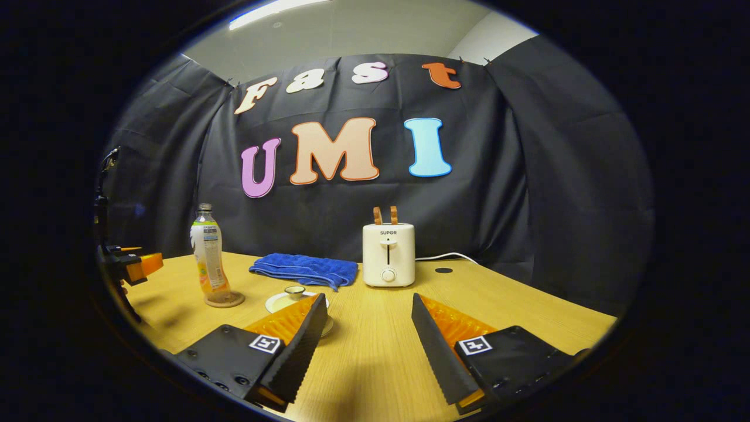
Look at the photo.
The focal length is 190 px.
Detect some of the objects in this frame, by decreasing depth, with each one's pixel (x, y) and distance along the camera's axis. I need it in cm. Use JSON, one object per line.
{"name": "purple letter", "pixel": [252, 189], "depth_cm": 80.8}
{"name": "white letter", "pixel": [310, 79], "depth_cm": 77.4}
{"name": "orange letter", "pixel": [353, 140], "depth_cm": 73.7}
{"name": "blue letter", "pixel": [429, 162], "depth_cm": 71.3}
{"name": "black curtain", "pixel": [479, 210], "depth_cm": 66.4}
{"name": "blue towel", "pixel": [306, 270], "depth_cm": 48.5}
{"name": "white toaster", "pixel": [389, 256], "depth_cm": 42.8}
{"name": "white plate", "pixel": [276, 302], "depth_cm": 21.2}

